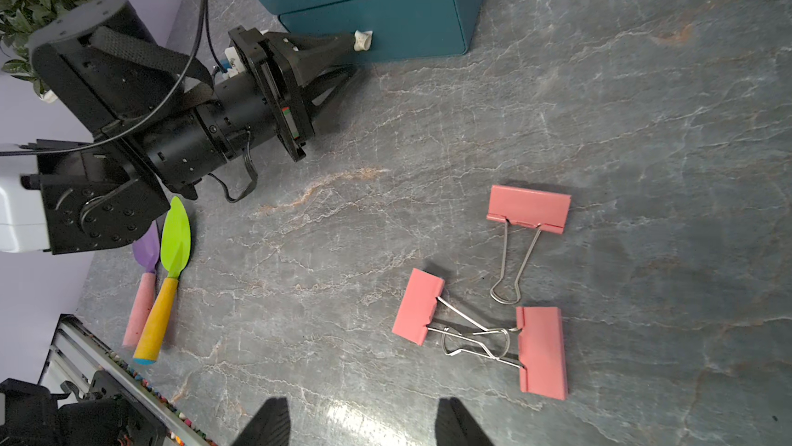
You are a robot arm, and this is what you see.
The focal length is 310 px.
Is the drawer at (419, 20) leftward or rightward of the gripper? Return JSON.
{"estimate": "right"}

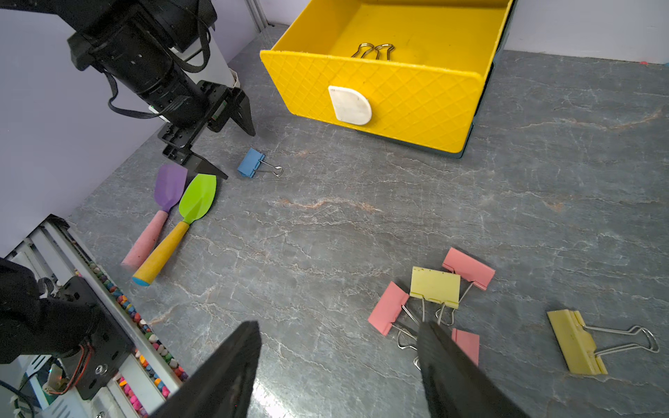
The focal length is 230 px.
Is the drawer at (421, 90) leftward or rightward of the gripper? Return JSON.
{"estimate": "right"}

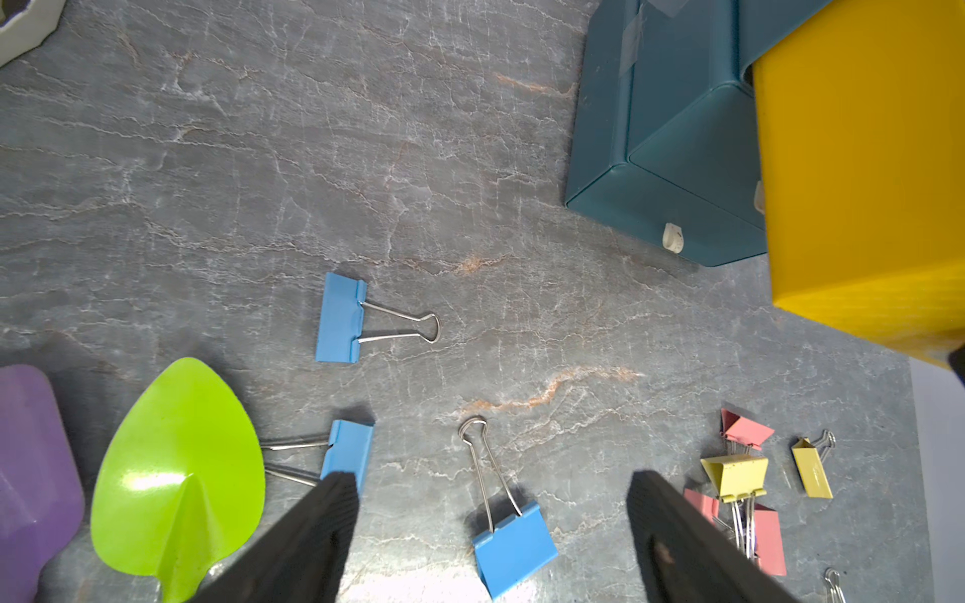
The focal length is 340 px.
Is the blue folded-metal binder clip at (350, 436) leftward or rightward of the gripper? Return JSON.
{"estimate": "left"}

